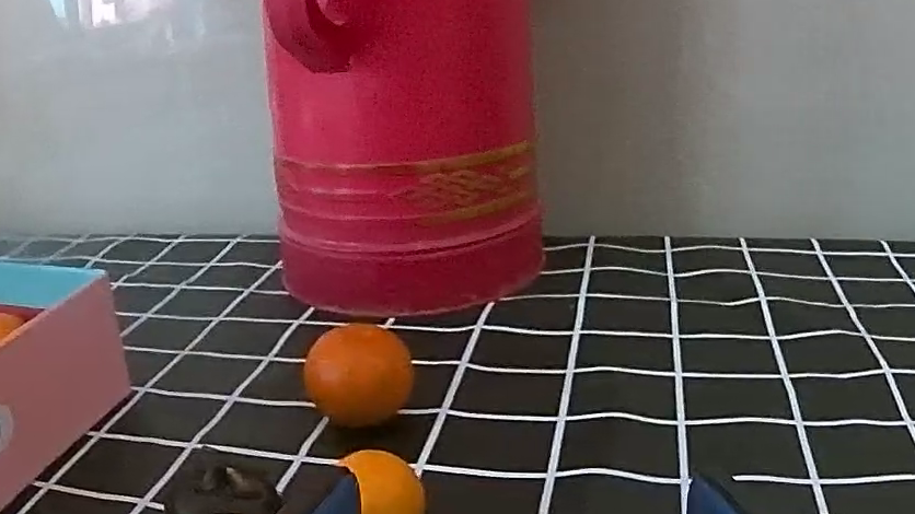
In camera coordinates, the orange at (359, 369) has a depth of 0.297 meters.
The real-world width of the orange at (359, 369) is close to 0.041 meters.
